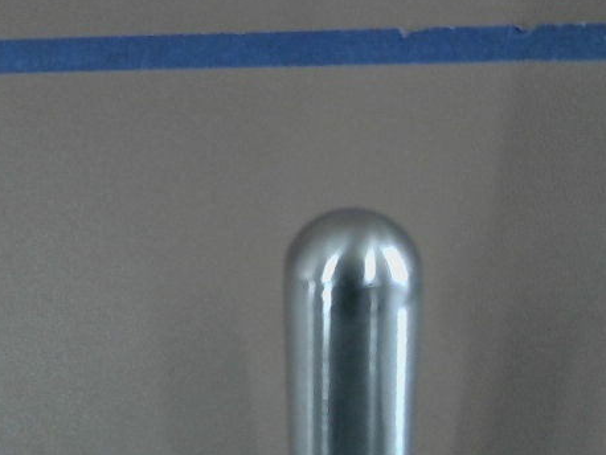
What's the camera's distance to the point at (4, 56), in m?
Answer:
roughly 0.180 m
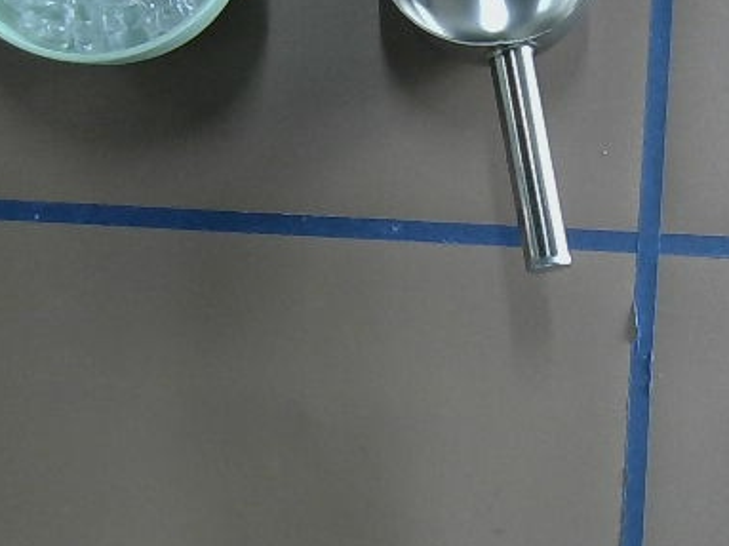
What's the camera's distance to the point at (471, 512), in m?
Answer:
roughly 0.405 m
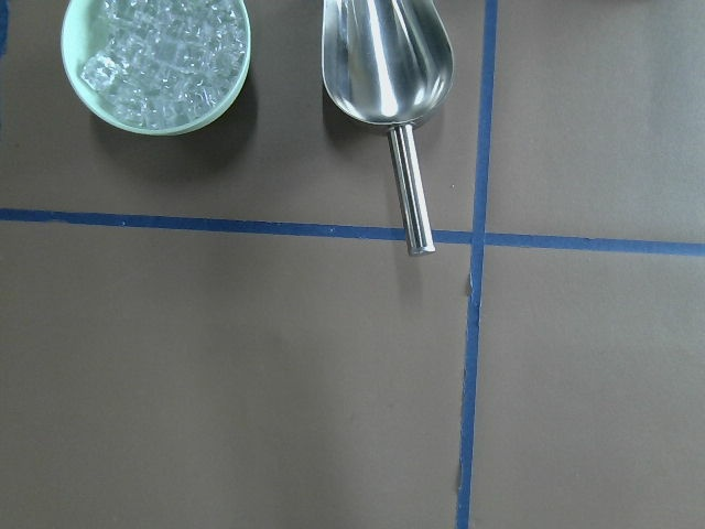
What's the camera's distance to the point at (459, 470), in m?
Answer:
roughly 0.408 m
